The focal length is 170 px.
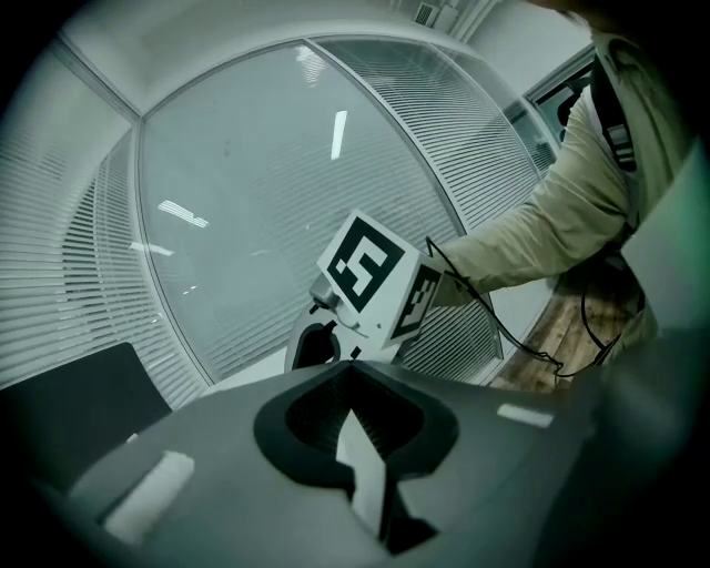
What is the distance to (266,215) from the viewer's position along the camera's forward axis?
1.520 ft

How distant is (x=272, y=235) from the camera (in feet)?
1.543

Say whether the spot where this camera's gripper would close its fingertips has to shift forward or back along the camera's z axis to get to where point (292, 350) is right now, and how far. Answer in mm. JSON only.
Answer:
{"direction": "forward", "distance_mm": 63}

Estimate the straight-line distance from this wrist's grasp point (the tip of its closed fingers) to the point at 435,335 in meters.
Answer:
0.549

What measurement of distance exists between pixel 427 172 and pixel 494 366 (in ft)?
2.962

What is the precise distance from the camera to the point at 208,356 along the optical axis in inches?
17.84

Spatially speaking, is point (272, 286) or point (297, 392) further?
point (272, 286)

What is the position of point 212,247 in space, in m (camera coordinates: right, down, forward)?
(-0.460, -0.113, 0.434)

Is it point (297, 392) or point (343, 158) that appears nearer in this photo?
point (297, 392)

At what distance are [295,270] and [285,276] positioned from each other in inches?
1.45

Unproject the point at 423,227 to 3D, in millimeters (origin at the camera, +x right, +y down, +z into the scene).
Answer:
(243, -201, 566)

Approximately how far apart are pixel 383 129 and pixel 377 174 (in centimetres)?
23.5

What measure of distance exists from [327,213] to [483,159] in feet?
2.728

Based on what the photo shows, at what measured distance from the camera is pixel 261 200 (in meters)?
0.457

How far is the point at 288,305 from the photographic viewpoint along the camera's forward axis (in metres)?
0.498

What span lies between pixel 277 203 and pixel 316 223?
142 mm

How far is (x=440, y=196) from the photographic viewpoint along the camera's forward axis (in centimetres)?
57.4

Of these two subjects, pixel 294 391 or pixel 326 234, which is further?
pixel 326 234

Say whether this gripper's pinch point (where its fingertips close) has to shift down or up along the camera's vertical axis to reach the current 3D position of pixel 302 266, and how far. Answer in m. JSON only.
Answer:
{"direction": "up", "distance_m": 0.104}

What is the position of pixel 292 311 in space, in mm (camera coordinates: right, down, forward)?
(-199, 88, 501)

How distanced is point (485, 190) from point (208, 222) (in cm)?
112.1

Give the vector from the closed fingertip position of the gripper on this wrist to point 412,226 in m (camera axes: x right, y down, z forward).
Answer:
(0.190, -0.253, 0.449)

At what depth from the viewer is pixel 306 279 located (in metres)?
0.503

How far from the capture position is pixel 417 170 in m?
0.553

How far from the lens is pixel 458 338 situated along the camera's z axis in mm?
581
